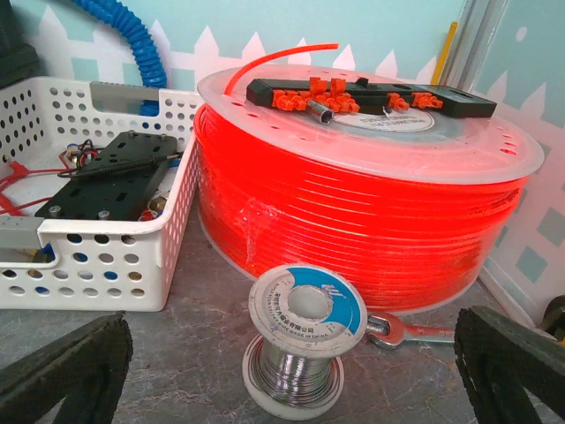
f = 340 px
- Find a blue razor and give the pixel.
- I don't see a blue razor.
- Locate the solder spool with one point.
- (305,341)
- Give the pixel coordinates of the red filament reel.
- (362,203)
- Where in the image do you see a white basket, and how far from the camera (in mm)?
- (98,247), 196 millimeters
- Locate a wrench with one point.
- (410,331)
